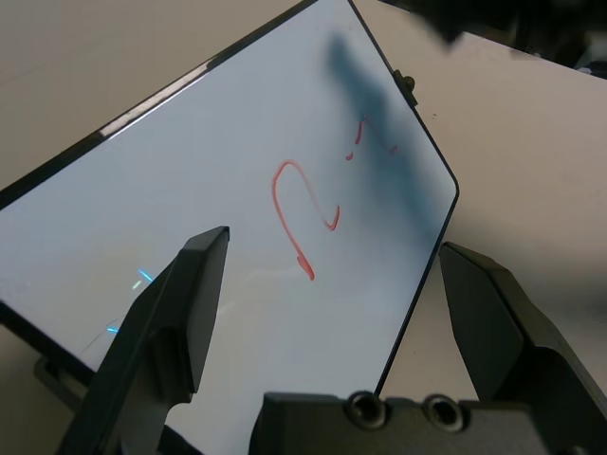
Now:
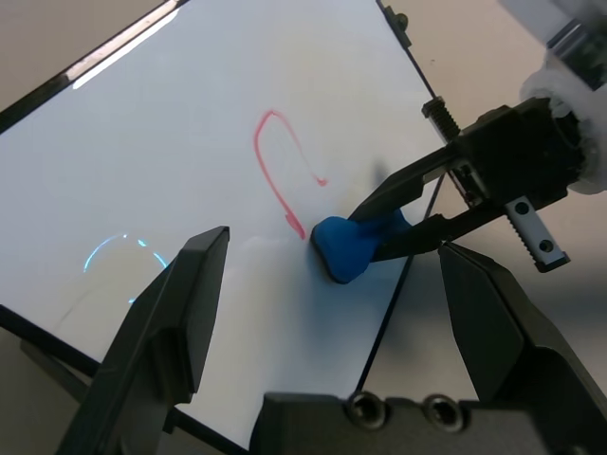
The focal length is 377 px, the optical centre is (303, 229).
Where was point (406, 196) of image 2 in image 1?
moved
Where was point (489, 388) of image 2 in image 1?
on the gripper
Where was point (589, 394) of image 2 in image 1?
on the gripper
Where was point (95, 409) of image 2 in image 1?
on the gripper
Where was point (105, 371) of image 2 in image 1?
on the gripper
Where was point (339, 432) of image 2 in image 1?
on the gripper
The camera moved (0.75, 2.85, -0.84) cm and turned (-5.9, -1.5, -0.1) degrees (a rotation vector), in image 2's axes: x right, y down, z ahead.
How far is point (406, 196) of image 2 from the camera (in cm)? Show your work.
Same point in image 1: it moved, so can't triangulate
Estimated depth: about 22.4 cm
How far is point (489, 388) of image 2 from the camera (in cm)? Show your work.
Same point in image 1: it moves with the camera, so can't triangulate
Estimated depth: about 9.0 cm
